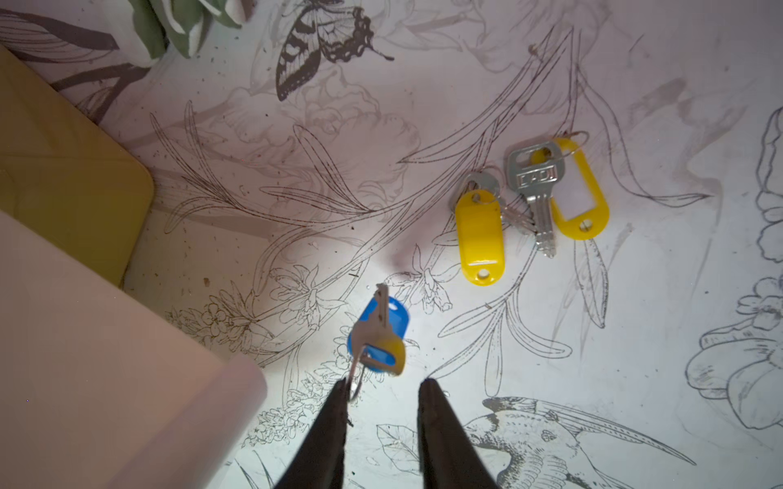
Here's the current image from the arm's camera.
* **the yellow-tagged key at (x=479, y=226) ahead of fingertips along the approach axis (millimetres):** 68
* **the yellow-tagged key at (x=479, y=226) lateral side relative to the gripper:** right
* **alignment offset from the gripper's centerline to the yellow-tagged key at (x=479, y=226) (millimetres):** right by 48, up by 30
